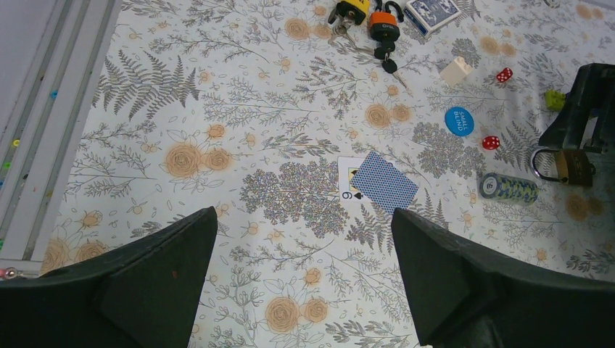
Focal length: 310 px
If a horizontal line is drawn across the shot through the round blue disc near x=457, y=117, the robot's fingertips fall below it.
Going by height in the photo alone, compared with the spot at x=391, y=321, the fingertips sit higher.
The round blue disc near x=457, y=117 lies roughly 43cm from the fingertips.
